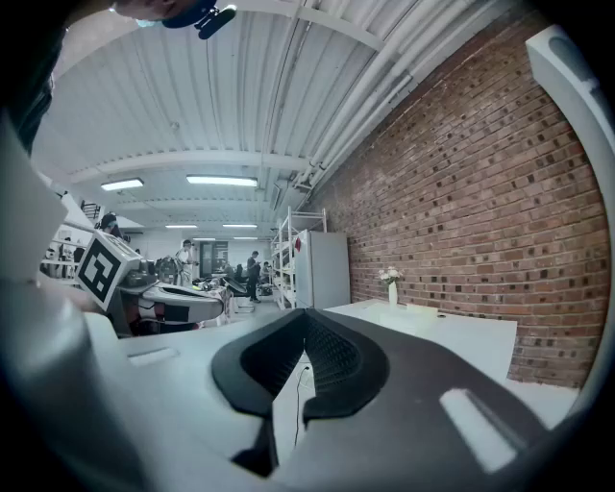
> what is distance of the spot at pixel <308, 237> to the camera
approximately 1.59 m
> Tell me by how much the spot at pixel <267, 276> is farther from the camera than the spot at pixel <367, 307>.
approximately 3.20 m
> What's the range from the camera to the spot at pixel <392, 257>?
approximately 1.20 m
> Can you measure the spot at pixel <308, 237> to the spot at pixel <205, 190>?
approximately 3.06 m
> Camera-to-spot at pixel <347, 190> range?
approximately 1.86 m
> depth check: the spot at pixel <205, 190> vs the spot at pixel <240, 299>, which is farther
the spot at pixel <240, 299>
